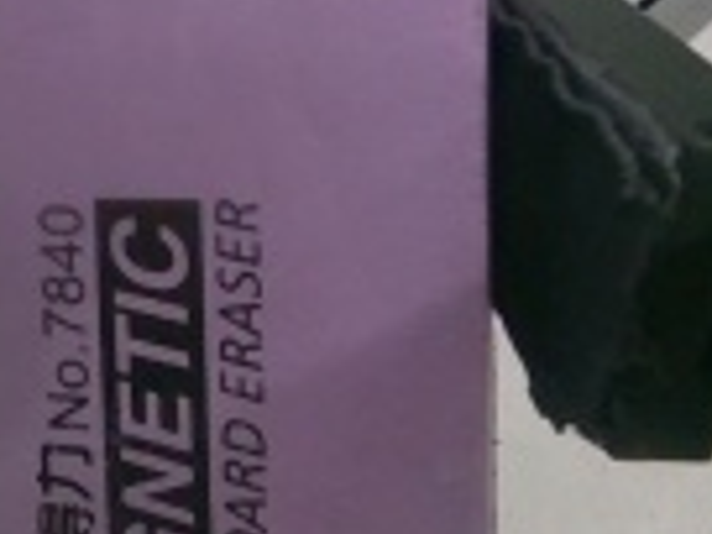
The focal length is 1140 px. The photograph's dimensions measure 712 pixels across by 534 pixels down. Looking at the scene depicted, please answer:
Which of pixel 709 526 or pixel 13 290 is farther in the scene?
pixel 709 526

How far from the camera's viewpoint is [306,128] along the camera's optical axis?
0.301 ft

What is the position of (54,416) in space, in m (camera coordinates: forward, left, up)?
(0.097, 0.026, -0.013)

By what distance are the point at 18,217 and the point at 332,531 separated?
0.037 metres

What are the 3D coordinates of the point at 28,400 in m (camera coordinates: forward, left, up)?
(0.097, 0.028, -0.012)

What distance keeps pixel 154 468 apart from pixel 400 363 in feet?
0.074

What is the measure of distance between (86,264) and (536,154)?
3.8cm

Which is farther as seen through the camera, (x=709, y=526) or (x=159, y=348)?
(x=709, y=526)

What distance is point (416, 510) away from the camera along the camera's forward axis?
0.323 ft

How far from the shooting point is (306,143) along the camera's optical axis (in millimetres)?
92

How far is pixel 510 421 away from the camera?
0.695ft

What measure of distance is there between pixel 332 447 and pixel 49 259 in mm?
28

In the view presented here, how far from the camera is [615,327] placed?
87 mm

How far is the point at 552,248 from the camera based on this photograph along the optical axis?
9.5 centimetres

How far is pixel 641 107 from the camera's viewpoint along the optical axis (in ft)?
0.279

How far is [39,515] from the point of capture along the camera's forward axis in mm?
99

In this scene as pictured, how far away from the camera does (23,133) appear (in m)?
0.092

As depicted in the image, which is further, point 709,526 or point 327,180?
point 709,526

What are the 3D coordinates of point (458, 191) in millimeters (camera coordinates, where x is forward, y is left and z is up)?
(94, -8, 6)
